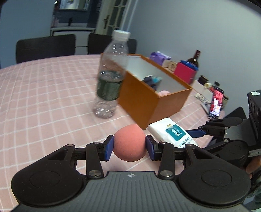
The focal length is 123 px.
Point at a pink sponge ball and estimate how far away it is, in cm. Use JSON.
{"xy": [129, 142], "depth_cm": 14.1}
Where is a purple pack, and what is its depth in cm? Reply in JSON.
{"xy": [158, 56], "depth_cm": 90.1}
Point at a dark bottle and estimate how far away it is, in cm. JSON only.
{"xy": [194, 58], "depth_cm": 73.1}
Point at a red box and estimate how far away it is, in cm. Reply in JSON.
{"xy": [185, 71], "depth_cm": 69.7}
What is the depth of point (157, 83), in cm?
52.4
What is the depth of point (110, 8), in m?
1.51
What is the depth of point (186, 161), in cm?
8.3
